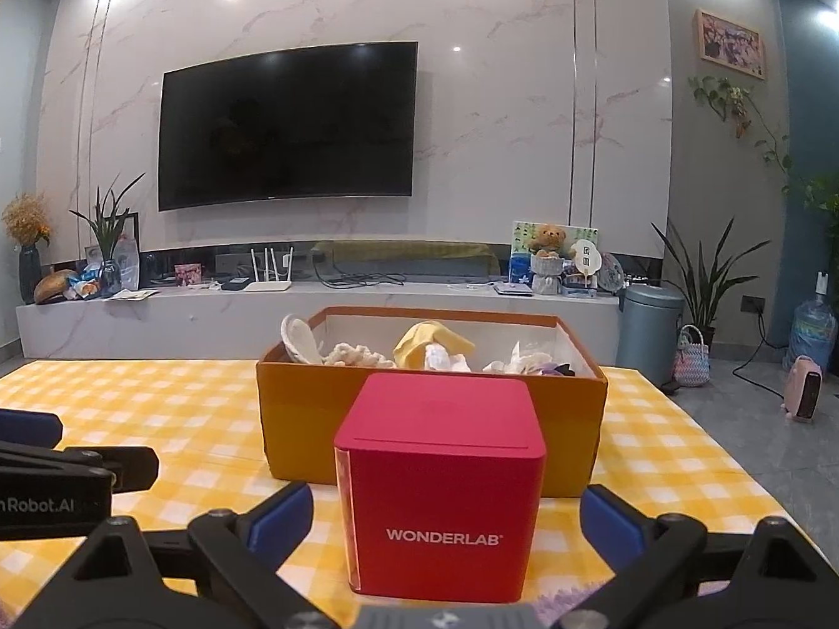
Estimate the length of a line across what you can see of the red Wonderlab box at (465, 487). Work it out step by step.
Real size: about 11.2 cm
Endpoints: (338, 482), (539, 491)
Size in the image = sqrt((539 - 338)^2 + (491 - 482)^2) = 201 px
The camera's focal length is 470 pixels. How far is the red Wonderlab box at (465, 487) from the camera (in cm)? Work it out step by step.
Distance = focal length * real size / size in the image = 470 * 11.2 / 201 = 26.2 cm
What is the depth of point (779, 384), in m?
1.832
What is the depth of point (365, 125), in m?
1.695
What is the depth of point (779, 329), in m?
2.123
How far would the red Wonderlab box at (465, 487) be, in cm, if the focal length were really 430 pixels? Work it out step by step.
Distance = focal length * real size / size in the image = 430 * 11.2 / 201 = 24.0 cm
